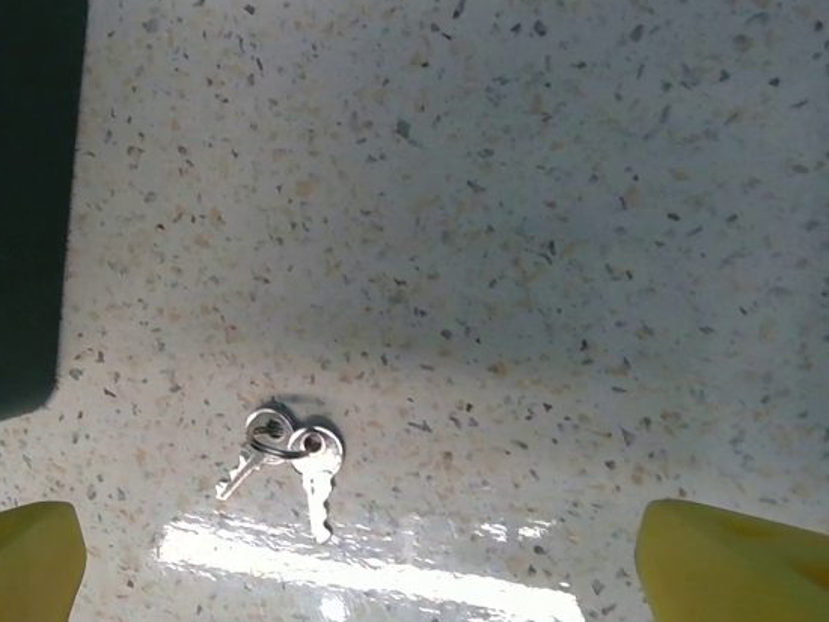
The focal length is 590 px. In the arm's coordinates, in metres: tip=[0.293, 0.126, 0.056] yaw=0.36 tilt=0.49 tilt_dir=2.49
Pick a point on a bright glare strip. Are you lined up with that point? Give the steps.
Bright glare strip: pixel (362, 568)
Where the gripper would land: (411, 448)
Offset right in the picture ≈ -0.013 m
Offset up in the picture ≈ -0.031 m
Picture right, in the arm's axes = (cos(yaw), sin(yaw)) = (cos(0.36), sin(0.36)) = (0.936, 0.352)
Picture up, in the arm's axes = (-sin(yaw), cos(yaw)) = (-0.352, 0.936)
Move = offset right * picture right + offset up * picture up = -0.013 * (0.936, 0.352) + (-0.031) * (-0.352, 0.936) = (-0.001, -0.034) m
New position = tip + move = (0.293, 0.126) + (-0.001, -0.034) = (0.292, 0.092) m
Length of the move = sqrt((-0.001)^2 + (-0.034)^2) = 0.034 m
Lined up (within 0.02 m)? 0.034 >= 0.02, so no
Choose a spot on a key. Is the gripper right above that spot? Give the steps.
Key: pixel (317, 475)
Where the gripper would land: (411, 448)
Offset right in the picture ≈ -0.023 m
Offset up in the picture ≈ -0.008 m
Picture right, in the arm's axes = (cos(yaw), sin(yaw)) = (cos(0.36), sin(0.36)) = (0.936, 0.352)
Picture up, in the arm's axes = (-sin(yaw), cos(yaw)) = (-0.352, 0.936)
Move = offset right * picture right + offset up * picture up = -0.023 * (0.936, 0.352) + (-0.008) * (-0.352, 0.936) = (-0.019, -0.016) m
New position = tip + move = (0.293, 0.126) + (-0.019, -0.016) = (0.274, 0.110) m
Length of the move = sqrt((-0.019)^2 + (-0.016)^2) = 0.025 m
Lined up (within 0.02 m)? 0.025 >= 0.02, so no
